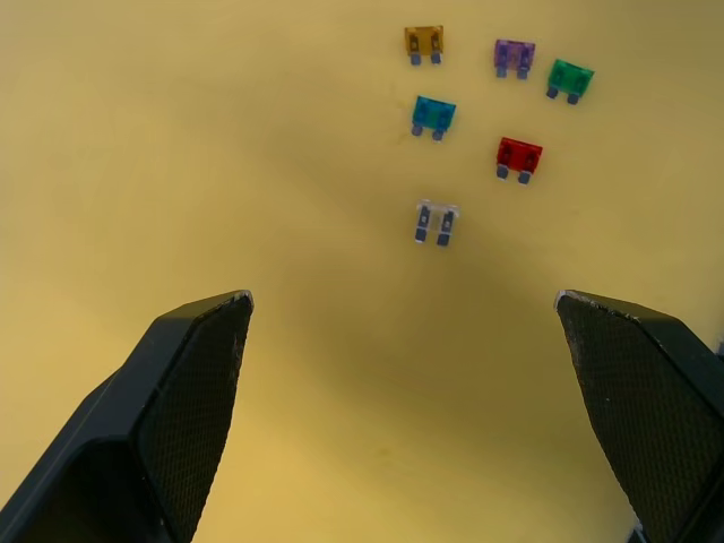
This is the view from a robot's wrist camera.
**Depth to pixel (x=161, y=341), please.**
6.9cm.

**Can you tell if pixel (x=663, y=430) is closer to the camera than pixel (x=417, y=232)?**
Yes.

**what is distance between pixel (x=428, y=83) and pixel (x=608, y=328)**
17.3cm.

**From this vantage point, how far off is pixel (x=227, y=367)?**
8.7cm.

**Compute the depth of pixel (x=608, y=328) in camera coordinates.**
8.3cm.

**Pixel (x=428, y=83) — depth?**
22.0cm.

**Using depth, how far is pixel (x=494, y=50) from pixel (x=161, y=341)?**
21.4cm.

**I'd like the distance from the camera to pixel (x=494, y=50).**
21.7cm.

